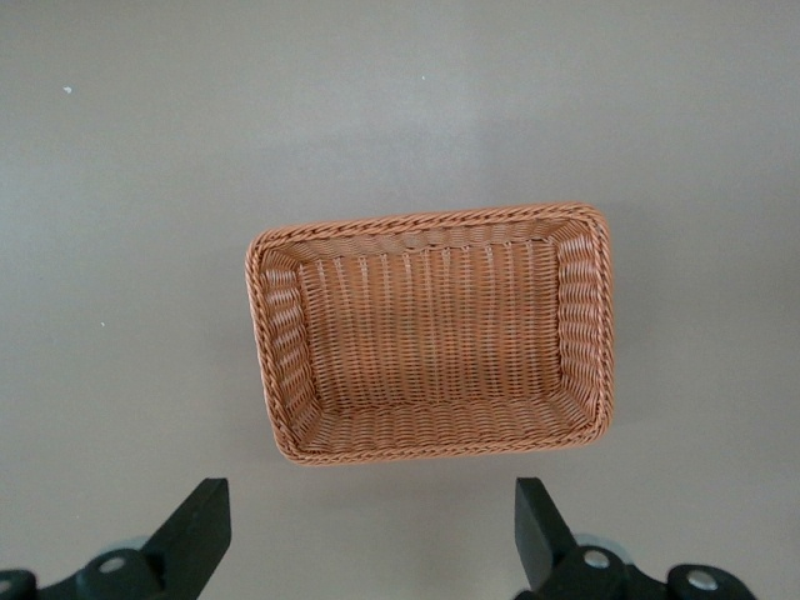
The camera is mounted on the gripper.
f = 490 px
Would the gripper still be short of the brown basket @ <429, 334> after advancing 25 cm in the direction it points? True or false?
True
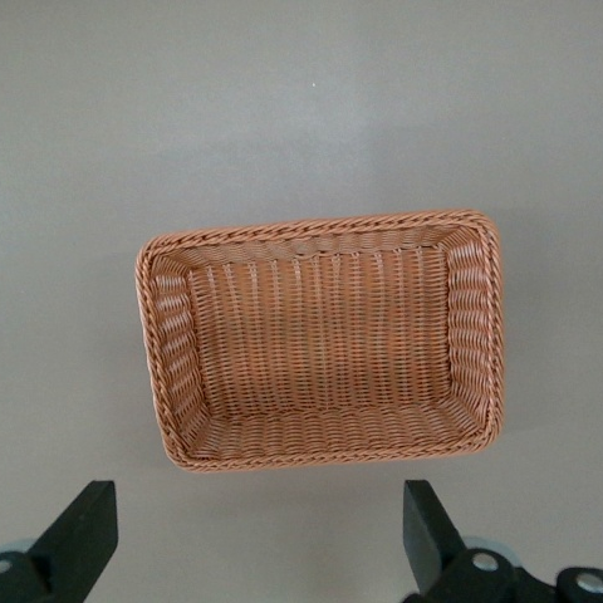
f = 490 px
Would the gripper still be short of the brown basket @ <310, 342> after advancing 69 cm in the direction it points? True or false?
False
